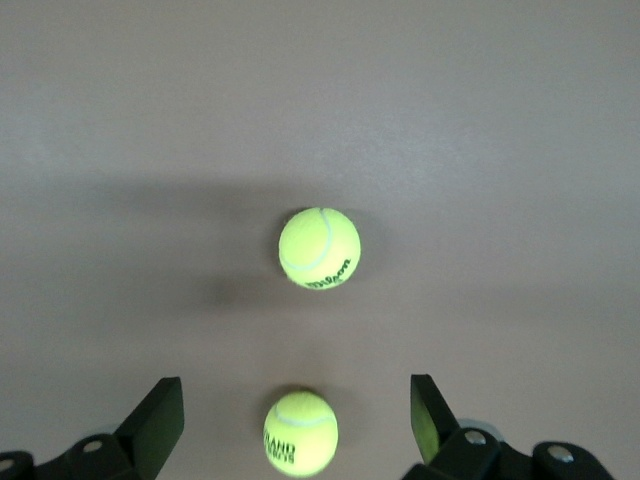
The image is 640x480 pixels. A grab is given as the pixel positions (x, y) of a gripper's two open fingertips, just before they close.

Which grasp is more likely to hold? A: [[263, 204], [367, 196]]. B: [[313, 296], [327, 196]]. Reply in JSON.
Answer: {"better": "B", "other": "slips"}

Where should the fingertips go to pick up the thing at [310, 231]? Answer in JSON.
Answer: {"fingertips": [[267, 250], [371, 241]]}

